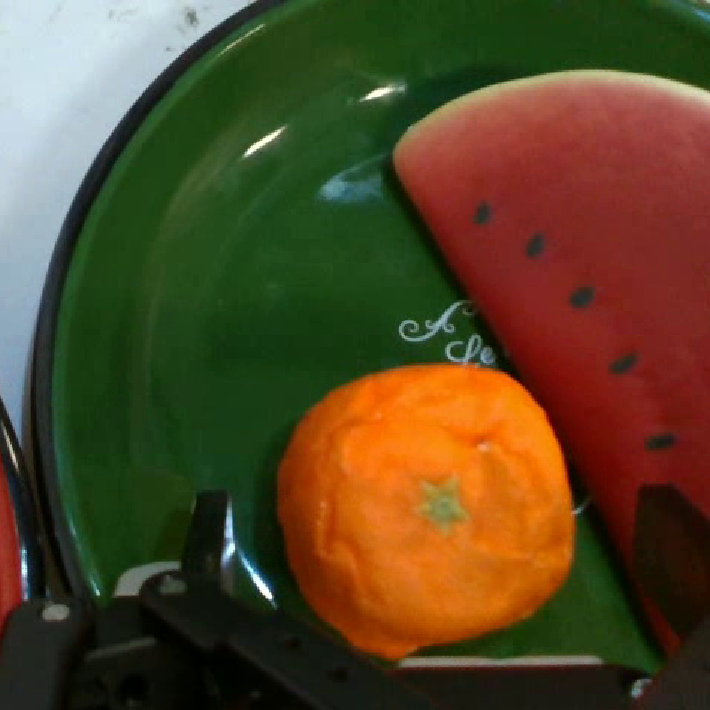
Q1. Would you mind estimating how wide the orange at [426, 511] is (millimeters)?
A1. 59 mm

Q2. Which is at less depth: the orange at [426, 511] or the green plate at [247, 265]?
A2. the orange

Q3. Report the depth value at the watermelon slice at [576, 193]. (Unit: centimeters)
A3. 21.4 cm

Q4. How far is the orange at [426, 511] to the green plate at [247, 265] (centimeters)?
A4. 8.5 cm

